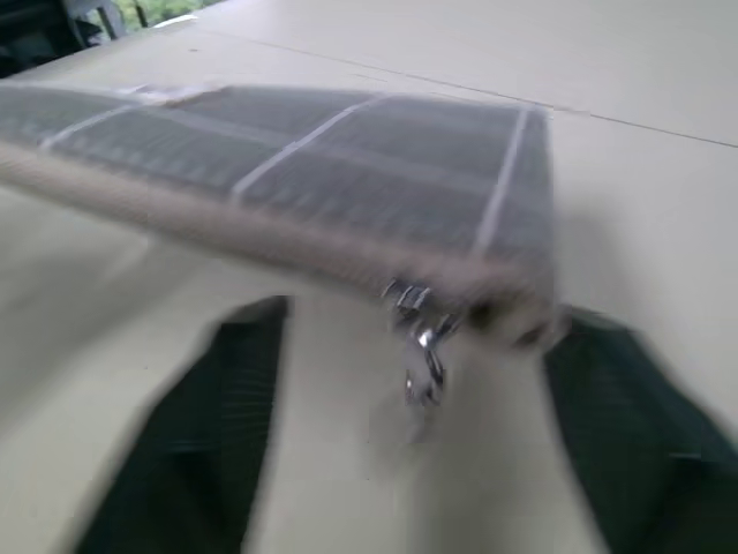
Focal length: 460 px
The spot at (x=624, y=351) appears at a camera distance of 7.3 cm.
The spot at (x=644, y=272) lies at a distance from the spot at (x=619, y=394) of about 10.2 cm.
The estimated distance from the spot at (x=366, y=226) to the spot at (x=640, y=307) is 11.0 cm.
